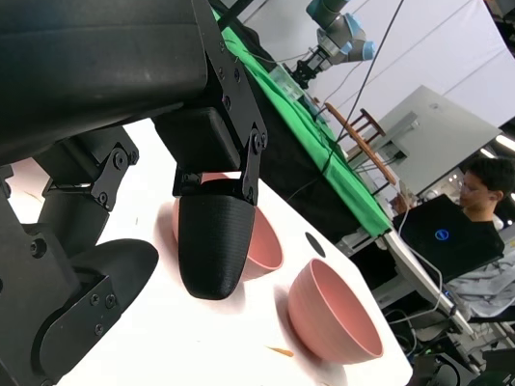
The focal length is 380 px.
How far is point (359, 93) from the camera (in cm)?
235.3
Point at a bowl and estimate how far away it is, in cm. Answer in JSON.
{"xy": [332, 322], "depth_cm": 36.6}
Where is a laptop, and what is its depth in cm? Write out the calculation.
Position in the image: (437, 229)
Edge pixels: (418, 207), (478, 267)
Size in the image = sqrt((478 - 418)^2 + (267 - 207)^2) = 85 px
True size: about 36.3 cm
Depth = focal length * true size / size in the image = 380 * 36.3 / 85 = 162.3 cm
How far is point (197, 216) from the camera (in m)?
0.134
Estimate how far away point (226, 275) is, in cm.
13.1
